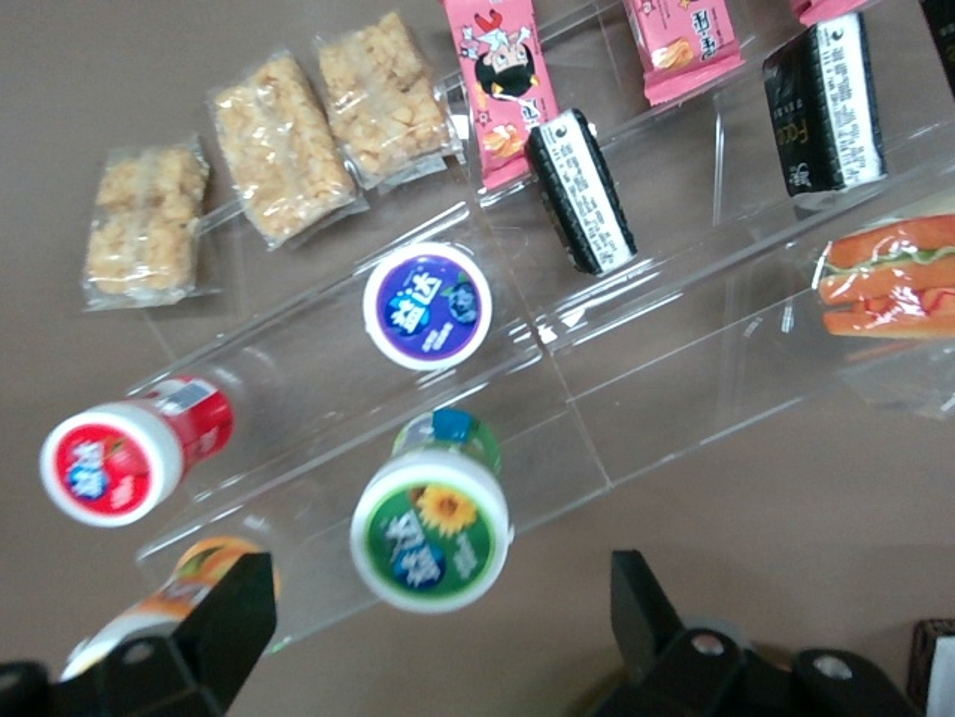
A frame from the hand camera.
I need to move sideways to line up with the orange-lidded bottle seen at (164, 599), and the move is 120 mm left.
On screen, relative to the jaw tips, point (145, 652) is lower.
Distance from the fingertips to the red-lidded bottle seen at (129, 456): 183 mm.
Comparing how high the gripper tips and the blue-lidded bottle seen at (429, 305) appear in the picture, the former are lower.
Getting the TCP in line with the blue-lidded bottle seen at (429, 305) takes 14 mm left and 64 mm up.
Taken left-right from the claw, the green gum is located 9 mm left.
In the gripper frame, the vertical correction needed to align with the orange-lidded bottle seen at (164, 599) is 53 mm down.
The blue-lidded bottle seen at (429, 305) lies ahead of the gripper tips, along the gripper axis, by 99 mm.
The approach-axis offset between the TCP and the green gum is 40 mm.
